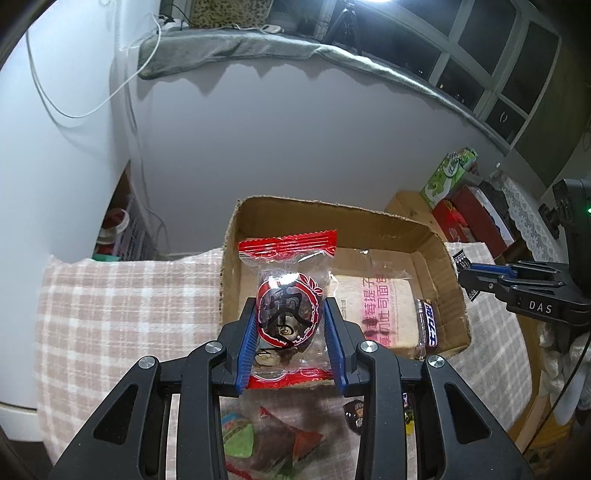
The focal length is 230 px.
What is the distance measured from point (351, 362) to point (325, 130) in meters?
0.625

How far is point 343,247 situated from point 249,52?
452 millimetres

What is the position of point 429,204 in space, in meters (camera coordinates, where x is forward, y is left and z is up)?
(0.851, -0.601, 0.181)

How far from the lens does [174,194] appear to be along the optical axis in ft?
2.133

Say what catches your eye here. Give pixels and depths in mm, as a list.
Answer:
- red-wrapped candy (288, 292): 114 mm

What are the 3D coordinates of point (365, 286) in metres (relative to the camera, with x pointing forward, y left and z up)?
(0.207, -0.070, -0.039)

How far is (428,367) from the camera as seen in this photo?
2.41 inches

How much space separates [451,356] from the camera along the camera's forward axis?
0.162 m

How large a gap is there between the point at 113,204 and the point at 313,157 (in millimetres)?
629

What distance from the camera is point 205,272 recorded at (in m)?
0.229

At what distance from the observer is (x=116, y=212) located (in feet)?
1.663

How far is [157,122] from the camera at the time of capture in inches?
17.27

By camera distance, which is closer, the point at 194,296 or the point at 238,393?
the point at 238,393

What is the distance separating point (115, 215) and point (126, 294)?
0.472 m

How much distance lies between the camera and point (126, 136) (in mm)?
430

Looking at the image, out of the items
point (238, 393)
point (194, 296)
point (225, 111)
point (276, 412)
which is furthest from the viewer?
point (225, 111)

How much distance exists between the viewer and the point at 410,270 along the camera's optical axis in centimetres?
28.8

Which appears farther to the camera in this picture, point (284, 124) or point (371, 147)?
point (371, 147)
